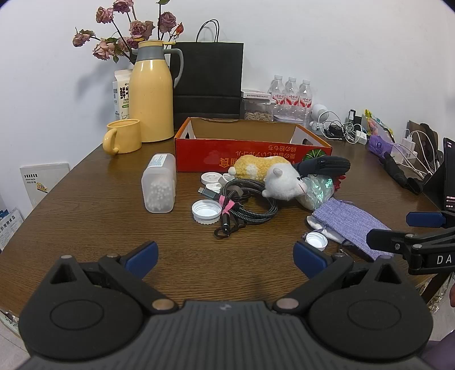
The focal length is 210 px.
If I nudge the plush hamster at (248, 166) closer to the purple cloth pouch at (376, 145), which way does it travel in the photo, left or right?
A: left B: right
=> B
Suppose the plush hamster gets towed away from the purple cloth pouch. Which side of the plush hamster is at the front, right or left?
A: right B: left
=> B
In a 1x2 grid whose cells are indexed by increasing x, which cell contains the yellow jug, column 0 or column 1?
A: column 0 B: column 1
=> A
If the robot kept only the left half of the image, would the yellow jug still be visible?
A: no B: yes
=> B
